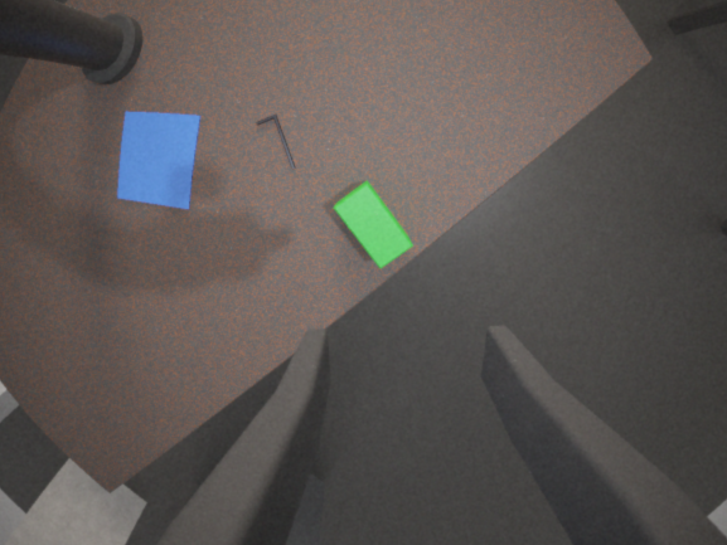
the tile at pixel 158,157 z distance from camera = 35.9 cm
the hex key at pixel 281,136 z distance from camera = 35.2 cm
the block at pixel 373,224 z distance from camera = 34.1 cm
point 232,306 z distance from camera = 41.6 cm
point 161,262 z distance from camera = 40.0 cm
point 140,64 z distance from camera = 32.5 cm
